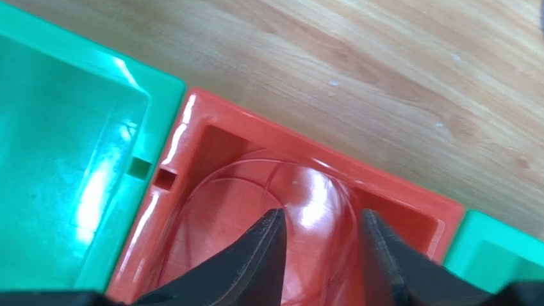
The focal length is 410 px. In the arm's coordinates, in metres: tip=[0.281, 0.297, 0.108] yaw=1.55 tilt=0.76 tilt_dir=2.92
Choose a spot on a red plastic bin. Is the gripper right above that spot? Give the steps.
Red plastic bin: at (420, 207)
Spot straight below the gripper: (294, 180)
Error right in the image ≈ 0.043 m
Error up in the image ≈ 0.000 m
Image right, in the arm's axes = (cos(yaw), sin(yaw)) = (cos(1.55), sin(1.55)) = (0.021, 1.000)
Image up, in the arm's axes = (-sin(yaw), cos(yaw)) = (-1.000, 0.021)
Move = error right * image right + error up * image up = 0.043 * (0.021, 1.000) + 0.000 * (-1.000, 0.021) = (0.001, 0.043) m
Goal = tip + move = (0.281, 0.297) + (0.001, 0.043) = (0.282, 0.340) m
Length of the move = sqrt(0.001^2 + 0.043^2) = 0.043 m
Lined up (within 0.02 m)? 0.043 >= 0.02, so no
